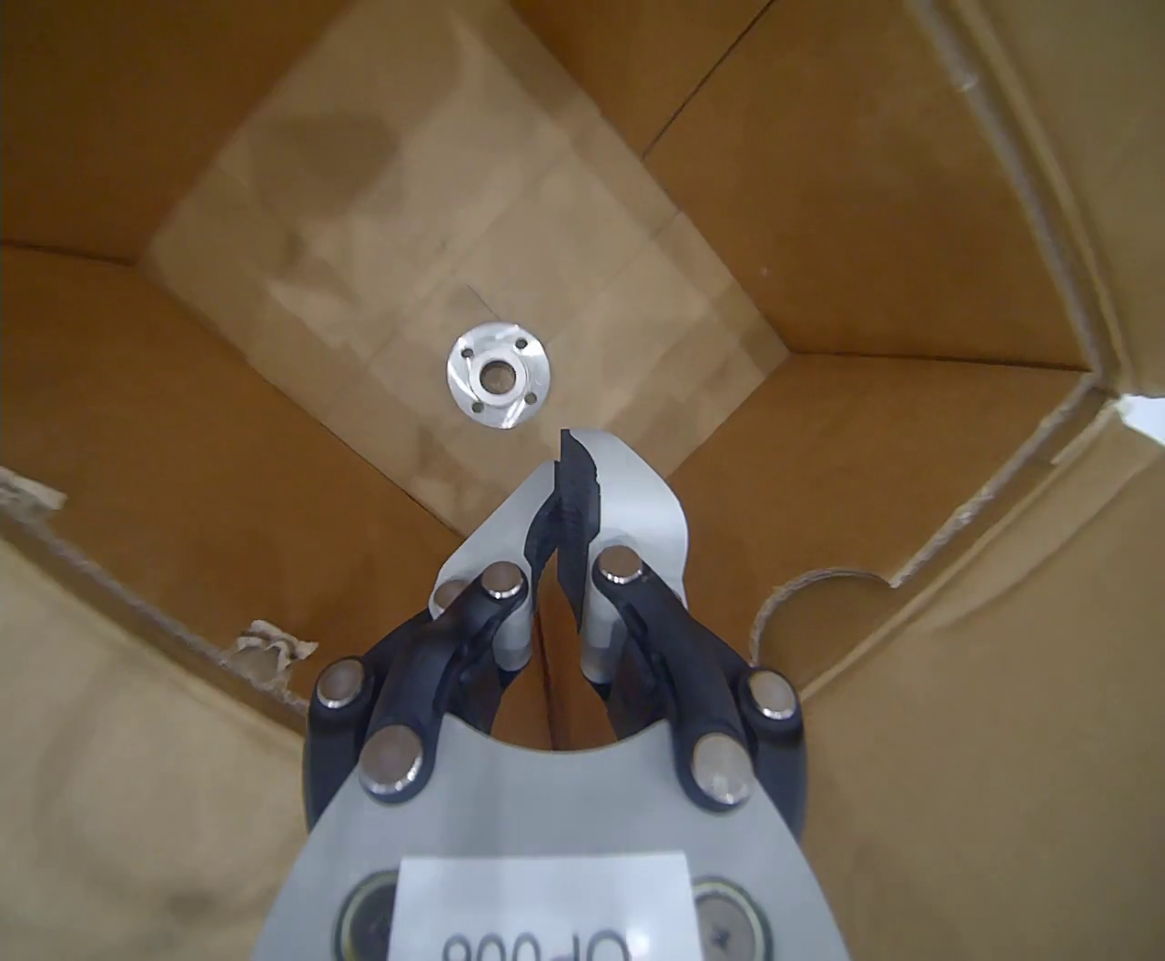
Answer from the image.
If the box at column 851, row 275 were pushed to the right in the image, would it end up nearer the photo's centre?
no

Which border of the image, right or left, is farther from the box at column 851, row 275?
left

